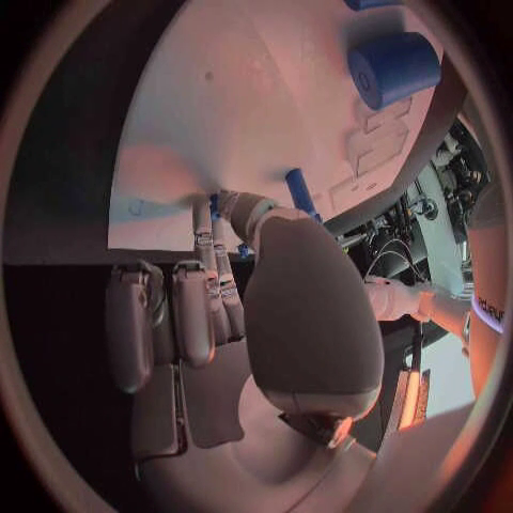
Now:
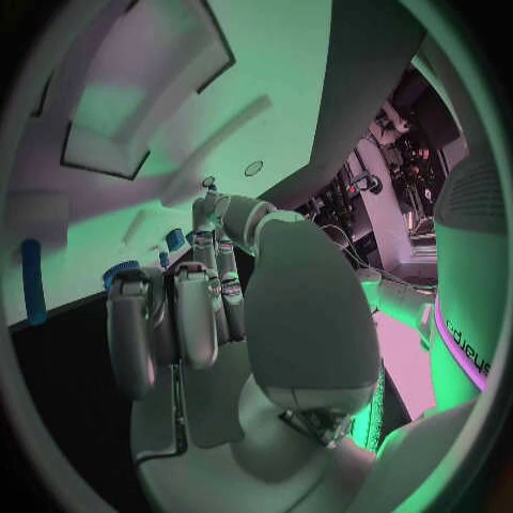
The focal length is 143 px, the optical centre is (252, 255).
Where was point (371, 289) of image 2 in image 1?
[427, 300]
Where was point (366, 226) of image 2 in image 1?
[422, 250]
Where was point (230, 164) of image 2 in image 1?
[364, 181]
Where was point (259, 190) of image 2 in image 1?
[360, 200]
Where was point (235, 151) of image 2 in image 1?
[370, 175]
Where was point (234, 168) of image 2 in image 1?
[364, 183]
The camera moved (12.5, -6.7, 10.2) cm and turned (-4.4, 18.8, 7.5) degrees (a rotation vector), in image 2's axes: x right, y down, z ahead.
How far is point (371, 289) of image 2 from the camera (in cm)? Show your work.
In image 1: (427, 300)
Lens distortion: too large to triangulate
Depth ≈ 37.7 cm
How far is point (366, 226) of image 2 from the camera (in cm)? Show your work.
In image 1: (422, 250)
Lens distortion: too large to triangulate
Depth ≈ 128.0 cm
